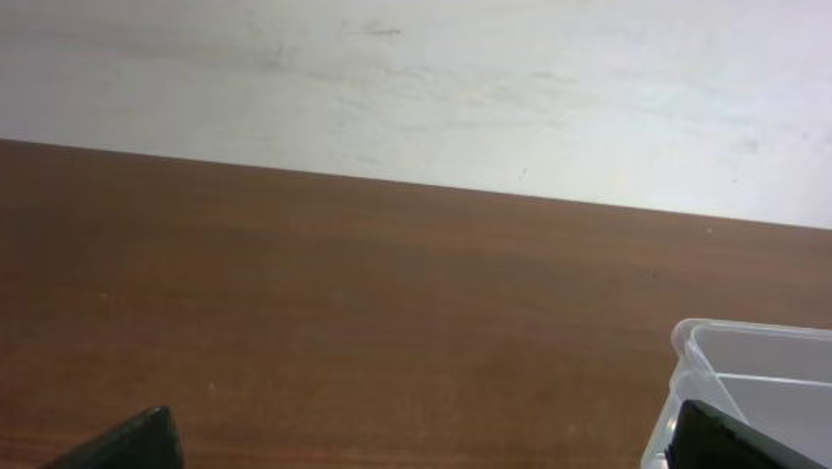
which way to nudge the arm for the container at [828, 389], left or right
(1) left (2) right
2
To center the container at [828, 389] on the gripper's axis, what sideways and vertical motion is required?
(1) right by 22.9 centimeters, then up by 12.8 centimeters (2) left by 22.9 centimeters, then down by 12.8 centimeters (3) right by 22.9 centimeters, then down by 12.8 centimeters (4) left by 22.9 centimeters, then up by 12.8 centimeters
3
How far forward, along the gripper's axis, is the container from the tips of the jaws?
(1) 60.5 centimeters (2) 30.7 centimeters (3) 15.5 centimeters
3
